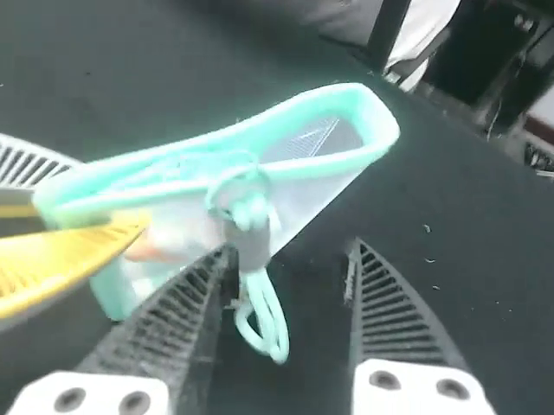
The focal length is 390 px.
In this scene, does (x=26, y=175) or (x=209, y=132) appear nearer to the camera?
(x=26, y=175)

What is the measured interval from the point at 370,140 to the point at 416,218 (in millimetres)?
234

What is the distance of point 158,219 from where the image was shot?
15.4 cm

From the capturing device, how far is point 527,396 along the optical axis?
0.31m

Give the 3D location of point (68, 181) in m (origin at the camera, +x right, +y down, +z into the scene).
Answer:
(-0.066, -0.007, 0.128)

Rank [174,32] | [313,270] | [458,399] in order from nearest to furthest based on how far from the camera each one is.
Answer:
[458,399] → [313,270] → [174,32]

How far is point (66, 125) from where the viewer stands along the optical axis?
386 mm

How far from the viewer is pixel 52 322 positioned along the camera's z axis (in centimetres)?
28.7

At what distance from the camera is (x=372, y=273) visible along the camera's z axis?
0.11 m

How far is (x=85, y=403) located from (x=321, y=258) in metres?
0.29

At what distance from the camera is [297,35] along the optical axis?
51.7cm

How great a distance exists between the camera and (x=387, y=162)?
0.42m

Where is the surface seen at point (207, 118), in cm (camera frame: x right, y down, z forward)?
(-6.9, -8.9, 41.8)

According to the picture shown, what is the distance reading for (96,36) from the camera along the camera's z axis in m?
0.46

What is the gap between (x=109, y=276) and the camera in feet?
0.59

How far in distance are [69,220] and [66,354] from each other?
0.19 m

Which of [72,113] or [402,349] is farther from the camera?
[72,113]

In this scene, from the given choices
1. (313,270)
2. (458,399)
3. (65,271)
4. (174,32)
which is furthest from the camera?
(174,32)

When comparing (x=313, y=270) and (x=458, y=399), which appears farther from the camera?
(x=313, y=270)

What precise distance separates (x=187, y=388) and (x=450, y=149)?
429 mm

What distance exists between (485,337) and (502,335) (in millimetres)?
17

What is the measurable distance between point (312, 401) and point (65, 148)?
309mm

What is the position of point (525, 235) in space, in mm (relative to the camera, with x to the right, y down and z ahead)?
(251, 34, 391)
